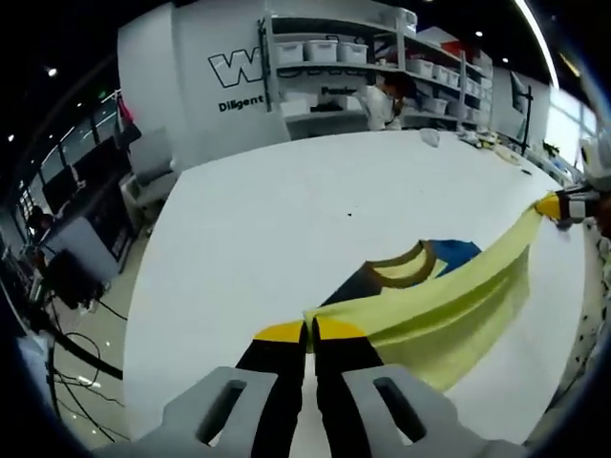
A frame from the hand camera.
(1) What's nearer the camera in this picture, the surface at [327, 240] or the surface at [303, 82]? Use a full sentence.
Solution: Comparing how far the surface at [327, 240] and the surface at [303, 82] are from the camera, the nearer is the surface at [327, 240].
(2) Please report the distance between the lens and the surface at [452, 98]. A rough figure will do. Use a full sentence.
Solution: Seen from the camera, the surface at [452, 98] lies at a depth of 2.4 m.
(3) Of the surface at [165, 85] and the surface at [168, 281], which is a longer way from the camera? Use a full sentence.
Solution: Of the surface at [165, 85] and the surface at [168, 281], the more distant from the viewpoint is the surface at [165, 85].
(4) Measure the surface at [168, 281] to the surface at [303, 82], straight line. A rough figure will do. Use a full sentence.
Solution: The segment joining the surface at [168, 281] and the surface at [303, 82] has a length of 2.5 m.
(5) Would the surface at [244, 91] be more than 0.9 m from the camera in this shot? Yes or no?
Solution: yes
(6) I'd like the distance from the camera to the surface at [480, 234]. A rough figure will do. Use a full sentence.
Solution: In camera coordinates, the surface at [480, 234] has a depth of 0.3 m.
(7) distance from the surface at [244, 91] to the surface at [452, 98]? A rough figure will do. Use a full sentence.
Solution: Going straight from the surface at [244, 91] to the surface at [452, 98] covers 3.4 m.
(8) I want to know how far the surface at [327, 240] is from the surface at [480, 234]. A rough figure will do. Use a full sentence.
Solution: Between the surface at [327, 240] and the surface at [480, 234], the distance is 0.3 m.
